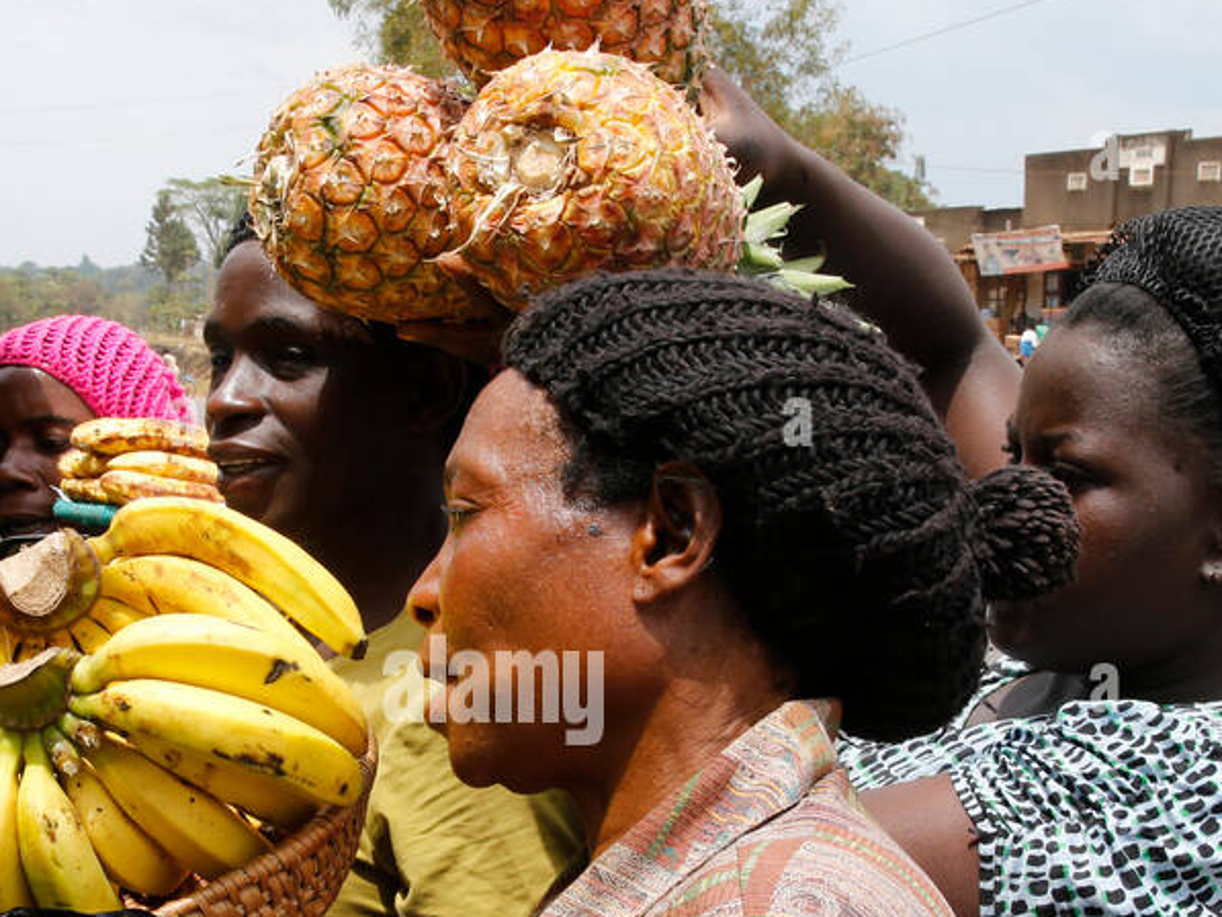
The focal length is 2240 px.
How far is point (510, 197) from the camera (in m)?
1.210
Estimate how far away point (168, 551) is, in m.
1.367
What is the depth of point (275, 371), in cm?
164.7
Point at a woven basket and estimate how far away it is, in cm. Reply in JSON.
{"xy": [277, 887], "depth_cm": 117.8}
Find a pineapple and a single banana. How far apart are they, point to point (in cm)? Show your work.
Pineapple: at (584, 179), depth ≈ 119.1 cm
Single banana: at (228, 731), depth ≈ 115.9 cm
Difference across the image ≈ 34.9 cm
Depth difference = 119.1 - 115.9 = 3.2 cm
Total distance = √(difference across the image² + depth difference²) = √(34.9² + 3.2²) = 35.0 cm
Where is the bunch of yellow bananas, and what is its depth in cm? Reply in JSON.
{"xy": [86, 719], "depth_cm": 118.9}
